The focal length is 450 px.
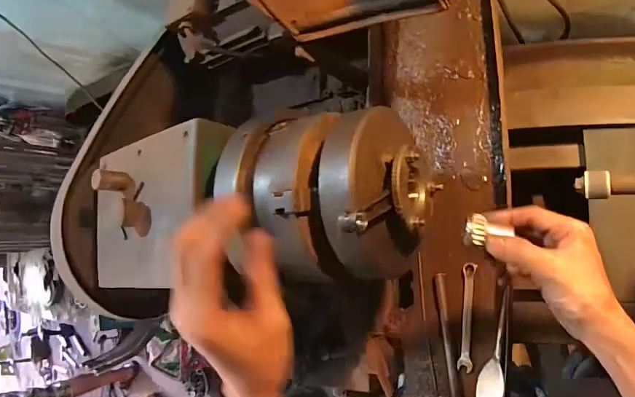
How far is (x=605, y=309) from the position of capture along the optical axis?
27.6 cm

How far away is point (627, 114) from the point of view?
0.452m

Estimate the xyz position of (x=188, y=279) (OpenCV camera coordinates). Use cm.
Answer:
(-8.1, 4.7, 26.8)

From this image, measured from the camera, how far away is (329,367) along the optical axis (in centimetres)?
60.8

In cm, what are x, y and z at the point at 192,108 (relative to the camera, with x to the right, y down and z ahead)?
(-21.9, -16.0, 74.6)

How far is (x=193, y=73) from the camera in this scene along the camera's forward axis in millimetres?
730

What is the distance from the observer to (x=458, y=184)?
53.9 cm

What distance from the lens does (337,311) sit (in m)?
0.607

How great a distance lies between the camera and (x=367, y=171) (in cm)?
35.6

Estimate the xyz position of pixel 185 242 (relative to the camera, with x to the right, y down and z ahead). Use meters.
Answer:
(-0.083, 0.025, 0.273)

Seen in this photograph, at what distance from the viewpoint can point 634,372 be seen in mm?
259

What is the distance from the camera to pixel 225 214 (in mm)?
273

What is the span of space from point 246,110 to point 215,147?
35.3 cm
